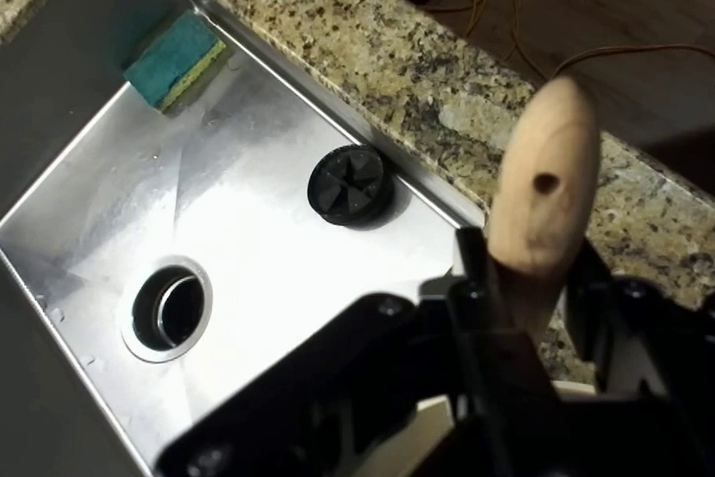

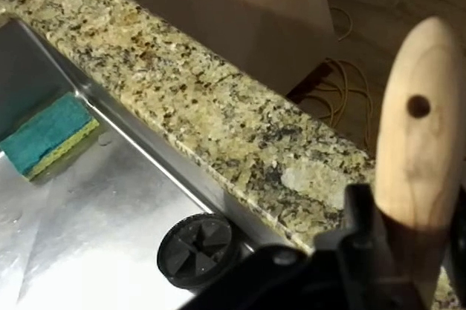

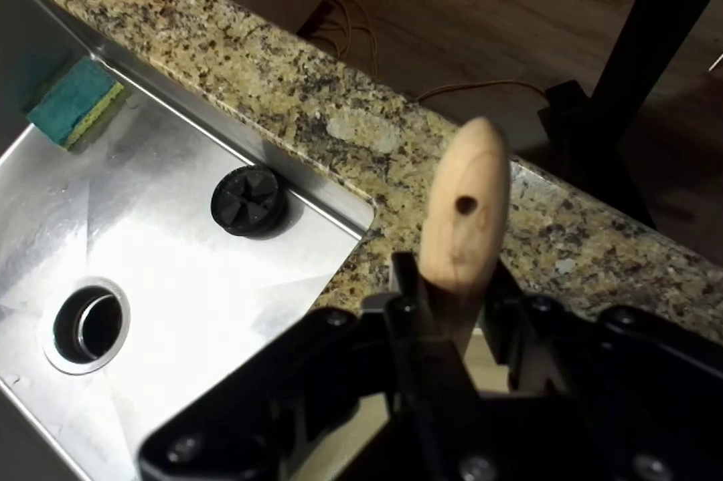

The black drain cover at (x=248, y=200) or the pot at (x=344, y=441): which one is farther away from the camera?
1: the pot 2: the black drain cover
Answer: 2
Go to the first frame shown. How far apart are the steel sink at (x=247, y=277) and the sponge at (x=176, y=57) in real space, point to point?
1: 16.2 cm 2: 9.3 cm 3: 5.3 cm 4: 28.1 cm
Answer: 4
